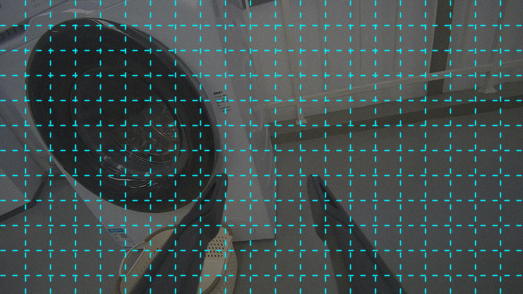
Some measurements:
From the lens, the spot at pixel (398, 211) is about 62cm away.
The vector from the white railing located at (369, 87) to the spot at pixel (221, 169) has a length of 104cm.
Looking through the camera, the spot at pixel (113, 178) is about 54cm away.
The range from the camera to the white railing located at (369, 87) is 115cm.
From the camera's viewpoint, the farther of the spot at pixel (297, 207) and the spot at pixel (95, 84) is the spot at pixel (297, 207).
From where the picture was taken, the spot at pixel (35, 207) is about 119cm away.
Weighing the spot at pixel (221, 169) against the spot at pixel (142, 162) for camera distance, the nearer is the spot at pixel (221, 169).
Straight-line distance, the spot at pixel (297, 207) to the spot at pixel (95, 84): 71cm.
